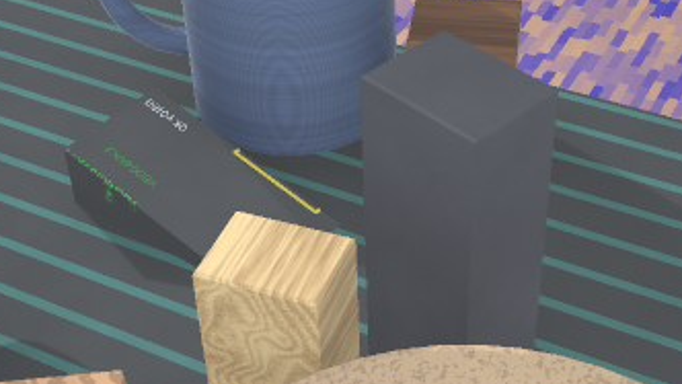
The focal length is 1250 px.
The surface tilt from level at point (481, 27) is 0°.
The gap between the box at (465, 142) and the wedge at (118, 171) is 0.047 metres.
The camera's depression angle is 40°.
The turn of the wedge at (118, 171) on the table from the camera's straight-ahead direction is 51°.
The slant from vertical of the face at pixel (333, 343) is 0°.
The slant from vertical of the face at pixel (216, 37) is 0°.
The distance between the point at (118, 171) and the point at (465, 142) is 0.169 metres.
